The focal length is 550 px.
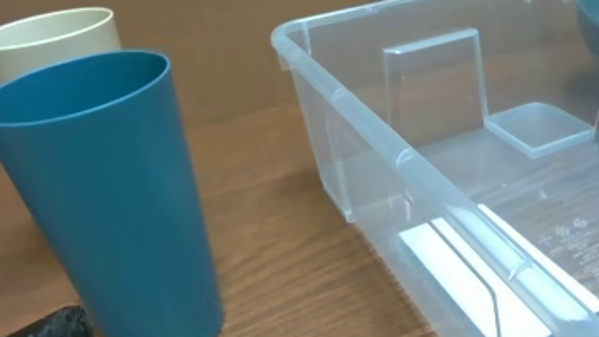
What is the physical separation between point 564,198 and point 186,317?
0.277m

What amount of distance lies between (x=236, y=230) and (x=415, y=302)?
163mm

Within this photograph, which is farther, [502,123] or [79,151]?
[502,123]

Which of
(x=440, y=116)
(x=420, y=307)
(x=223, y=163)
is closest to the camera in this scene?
(x=420, y=307)

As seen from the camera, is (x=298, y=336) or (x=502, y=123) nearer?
(x=298, y=336)

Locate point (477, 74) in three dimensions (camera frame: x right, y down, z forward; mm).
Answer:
(165, -87, 487)

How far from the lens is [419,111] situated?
1.576 ft

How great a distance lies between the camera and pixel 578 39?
0.452m

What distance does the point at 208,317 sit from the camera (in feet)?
1.092

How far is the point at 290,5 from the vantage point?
1.905 feet

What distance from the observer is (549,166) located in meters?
0.428

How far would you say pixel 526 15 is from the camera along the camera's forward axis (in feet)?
1.567

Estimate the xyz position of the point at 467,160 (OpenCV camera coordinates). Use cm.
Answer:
(14.5, -0.7, 45.7)

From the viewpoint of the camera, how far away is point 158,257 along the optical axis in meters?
0.290

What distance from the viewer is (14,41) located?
1.333ft

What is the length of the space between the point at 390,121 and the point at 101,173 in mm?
279

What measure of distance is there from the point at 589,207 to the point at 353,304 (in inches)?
7.35

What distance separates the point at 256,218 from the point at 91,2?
27.2cm

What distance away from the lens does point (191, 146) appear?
581 mm

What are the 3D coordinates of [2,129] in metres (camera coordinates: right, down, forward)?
(-0.125, -0.017, 0.245)

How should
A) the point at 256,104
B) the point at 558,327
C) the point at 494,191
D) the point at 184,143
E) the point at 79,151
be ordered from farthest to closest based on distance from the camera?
the point at 256,104, the point at 494,191, the point at 184,143, the point at 79,151, the point at 558,327

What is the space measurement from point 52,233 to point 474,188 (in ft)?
0.958

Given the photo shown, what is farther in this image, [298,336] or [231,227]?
[231,227]
